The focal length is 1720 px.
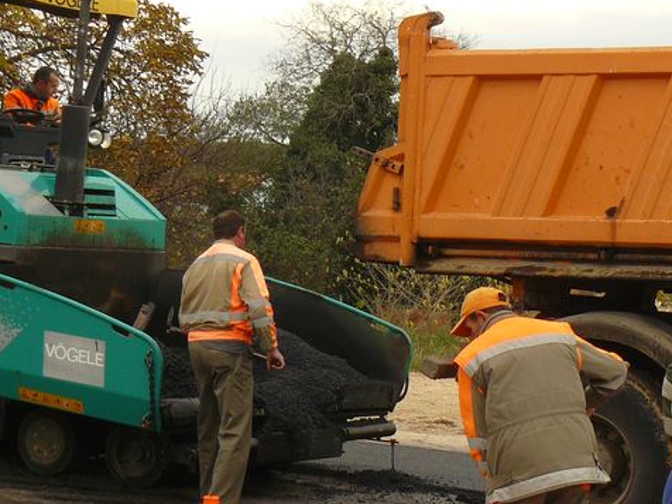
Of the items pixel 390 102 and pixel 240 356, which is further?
pixel 390 102

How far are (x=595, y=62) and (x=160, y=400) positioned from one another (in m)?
2.91

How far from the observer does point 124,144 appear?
23019 mm

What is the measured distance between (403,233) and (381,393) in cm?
141

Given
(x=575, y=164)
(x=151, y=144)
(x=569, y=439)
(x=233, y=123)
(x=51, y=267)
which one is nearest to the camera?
(x=569, y=439)

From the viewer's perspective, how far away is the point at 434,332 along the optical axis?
19.4 metres

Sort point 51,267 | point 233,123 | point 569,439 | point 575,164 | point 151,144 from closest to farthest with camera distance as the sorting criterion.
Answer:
1. point 569,439
2. point 575,164
3. point 51,267
4. point 151,144
5. point 233,123

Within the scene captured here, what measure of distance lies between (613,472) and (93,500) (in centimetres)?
286

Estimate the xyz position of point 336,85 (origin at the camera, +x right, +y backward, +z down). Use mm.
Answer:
(14, -32912, -3197)

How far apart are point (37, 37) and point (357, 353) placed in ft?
32.3

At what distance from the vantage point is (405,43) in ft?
29.2

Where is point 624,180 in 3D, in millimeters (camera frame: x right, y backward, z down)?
(1390, -8304, -347)

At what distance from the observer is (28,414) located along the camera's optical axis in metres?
10.2

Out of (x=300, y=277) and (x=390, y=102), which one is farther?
(x=390, y=102)

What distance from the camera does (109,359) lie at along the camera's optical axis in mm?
9153

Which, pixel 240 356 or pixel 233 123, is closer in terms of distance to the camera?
pixel 240 356

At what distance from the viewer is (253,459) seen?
31.2 feet

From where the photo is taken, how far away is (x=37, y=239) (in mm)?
10165

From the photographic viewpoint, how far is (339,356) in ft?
34.8

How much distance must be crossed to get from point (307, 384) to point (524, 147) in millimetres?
2101

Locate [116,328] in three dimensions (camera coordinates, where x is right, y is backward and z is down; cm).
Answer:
(-117, -912, 40)

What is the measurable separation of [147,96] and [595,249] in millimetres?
15733

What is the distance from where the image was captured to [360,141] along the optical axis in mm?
33149
